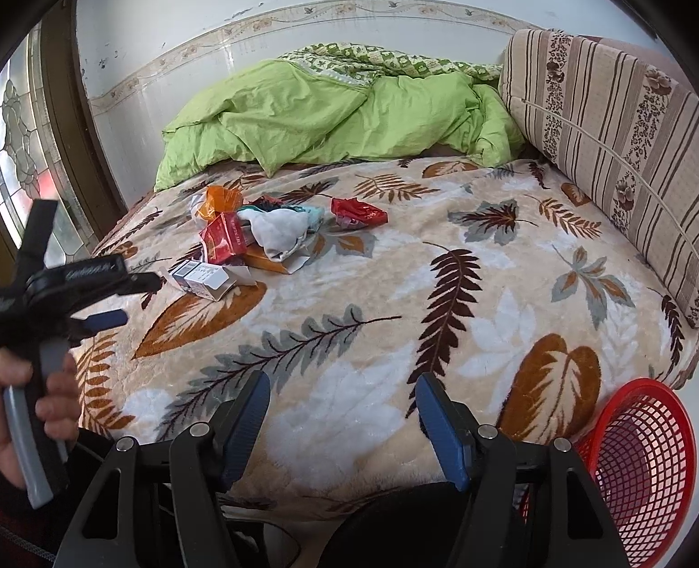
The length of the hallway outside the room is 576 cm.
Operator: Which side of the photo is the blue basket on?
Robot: The right; the basket is red.
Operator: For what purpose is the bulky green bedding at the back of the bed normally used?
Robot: Keeping warm in bed
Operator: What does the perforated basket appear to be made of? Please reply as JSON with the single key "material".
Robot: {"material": "plastic"}
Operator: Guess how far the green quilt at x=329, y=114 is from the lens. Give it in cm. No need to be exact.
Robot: Maybe 60 cm.
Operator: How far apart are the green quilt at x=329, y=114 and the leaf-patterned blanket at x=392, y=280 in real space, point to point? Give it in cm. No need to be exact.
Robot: It's about 53 cm.
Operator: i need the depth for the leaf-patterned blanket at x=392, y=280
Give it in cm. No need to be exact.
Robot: Approximately 30 cm.
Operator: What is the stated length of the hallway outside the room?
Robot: 576 cm
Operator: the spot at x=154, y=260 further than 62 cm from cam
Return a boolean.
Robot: False
